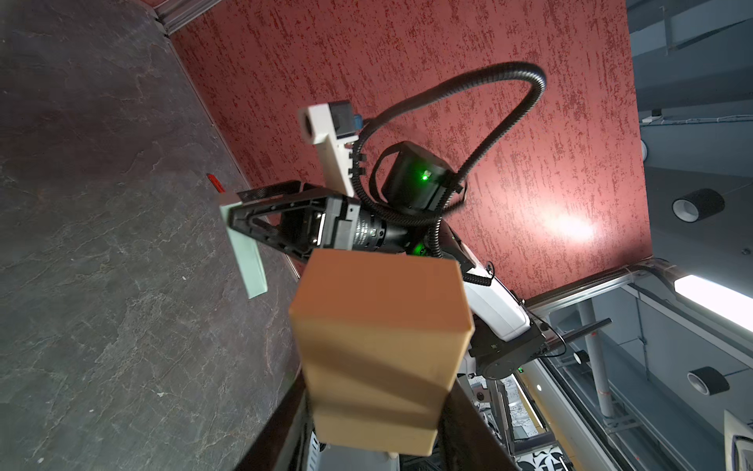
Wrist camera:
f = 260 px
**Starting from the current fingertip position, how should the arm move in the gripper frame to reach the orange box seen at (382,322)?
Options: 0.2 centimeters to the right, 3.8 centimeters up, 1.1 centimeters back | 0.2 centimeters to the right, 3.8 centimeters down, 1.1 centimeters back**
0.2 centimeters to the right, 3.8 centimeters up, 1.1 centimeters back

